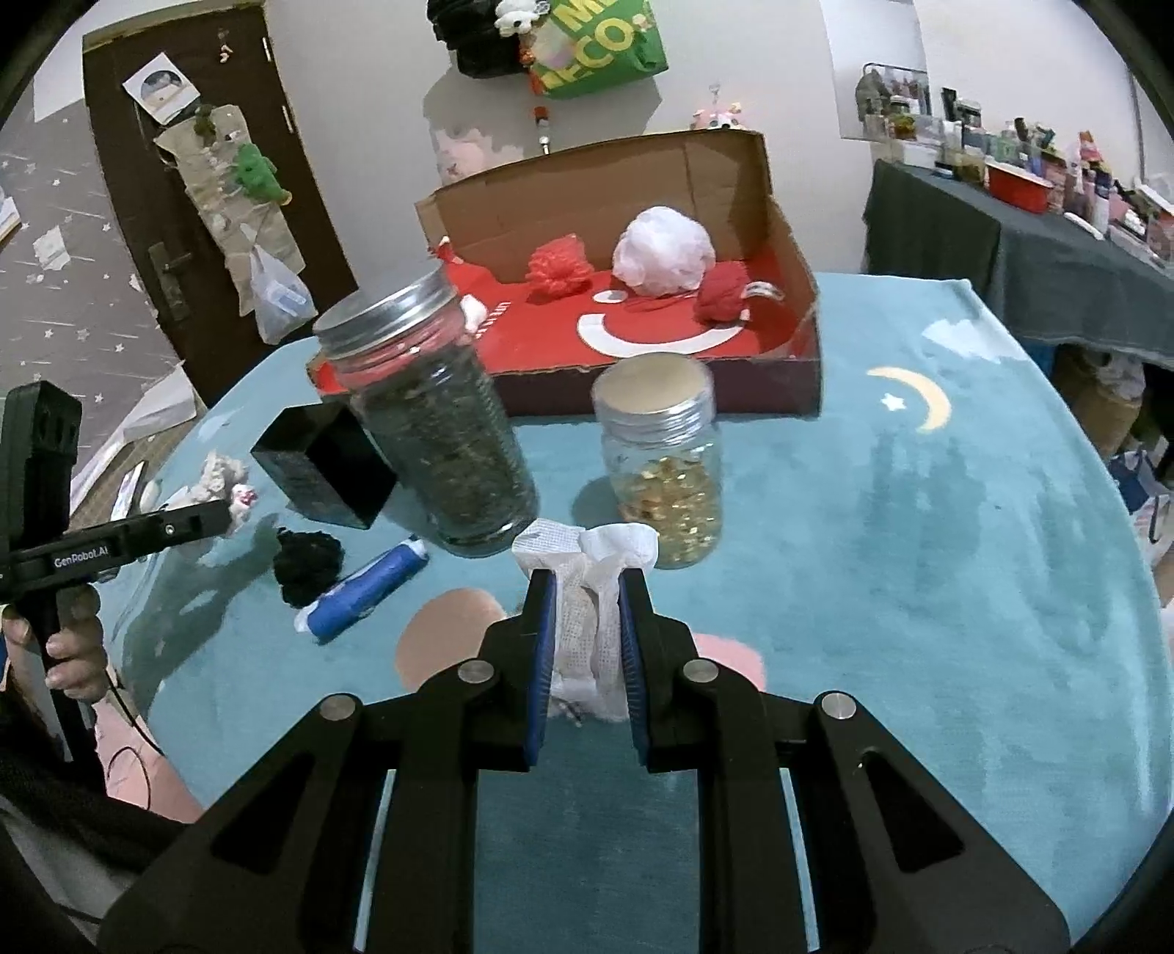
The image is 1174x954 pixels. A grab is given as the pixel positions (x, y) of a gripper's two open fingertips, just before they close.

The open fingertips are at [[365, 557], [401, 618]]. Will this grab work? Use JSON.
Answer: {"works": true}

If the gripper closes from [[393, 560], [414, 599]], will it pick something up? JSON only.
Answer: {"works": false, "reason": "blocked"}

